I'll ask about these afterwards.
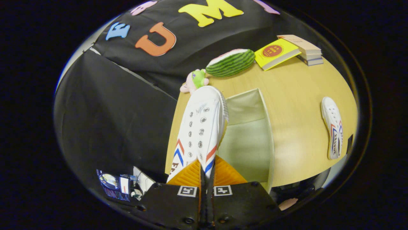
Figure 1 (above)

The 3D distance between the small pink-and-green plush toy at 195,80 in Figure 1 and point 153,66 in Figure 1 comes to 53 centimetres.
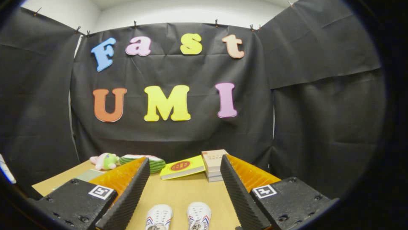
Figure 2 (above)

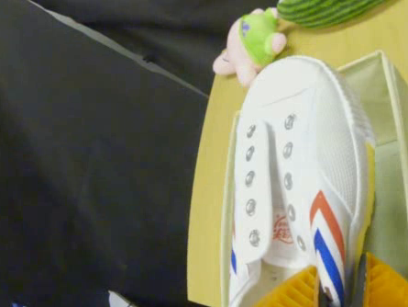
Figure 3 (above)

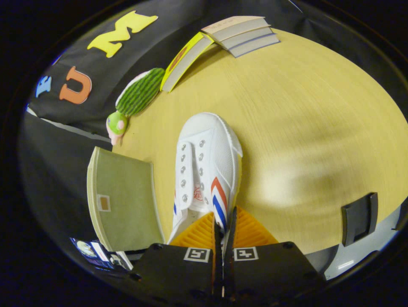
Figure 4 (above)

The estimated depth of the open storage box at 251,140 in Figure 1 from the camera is 33 centimetres.
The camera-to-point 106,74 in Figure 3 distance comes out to 101 centimetres.
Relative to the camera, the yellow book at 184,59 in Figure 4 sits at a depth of 34 centimetres.
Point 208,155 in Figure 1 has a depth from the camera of 12 centimetres.
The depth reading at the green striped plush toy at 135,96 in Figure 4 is 48 centimetres.
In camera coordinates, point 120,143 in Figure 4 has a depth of 68 centimetres.
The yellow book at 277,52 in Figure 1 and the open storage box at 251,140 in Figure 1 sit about 51 centimetres from each other.
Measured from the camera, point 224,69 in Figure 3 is 78 centimetres away.
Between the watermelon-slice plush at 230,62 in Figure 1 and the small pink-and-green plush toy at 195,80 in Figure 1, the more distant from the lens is the small pink-and-green plush toy.
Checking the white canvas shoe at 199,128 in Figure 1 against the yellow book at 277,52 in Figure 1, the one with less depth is the white canvas shoe.
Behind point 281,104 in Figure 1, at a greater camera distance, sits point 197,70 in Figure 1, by 27 centimetres.
